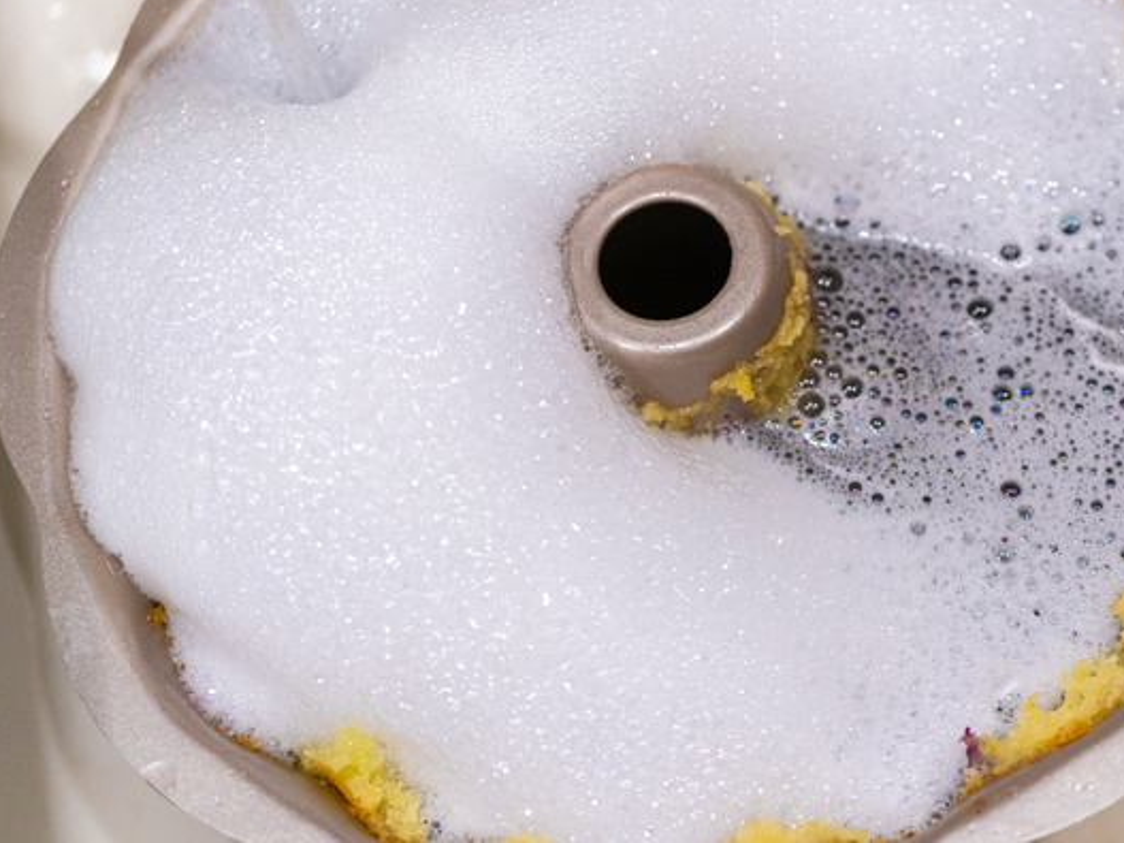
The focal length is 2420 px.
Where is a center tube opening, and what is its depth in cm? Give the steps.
Location: (664, 261)
Endpoints: (600, 276), (732, 246)
Size in pixels = √((732 − 600)² + (276 − 246)²) = 135 px
Actual size ≈ 2.5 cm
Depth = focal length × actual size / size in pixels = 2420 × 2.5 / 135 = 44.8 cm
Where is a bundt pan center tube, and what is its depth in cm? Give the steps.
Location: (677, 278)
Endpoints: (668, 165), (685, 404)
Size in pixels = √((685 − 668)² + (404 − 165)²) = 240 px
Actual size ≈ 4.3 cm
Depth = focal length × actual size / size in pixels = 2420 × 4.3 / 240 = 43.4 cm
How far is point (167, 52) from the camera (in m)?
0.45
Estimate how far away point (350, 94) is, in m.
0.44
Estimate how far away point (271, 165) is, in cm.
43.6
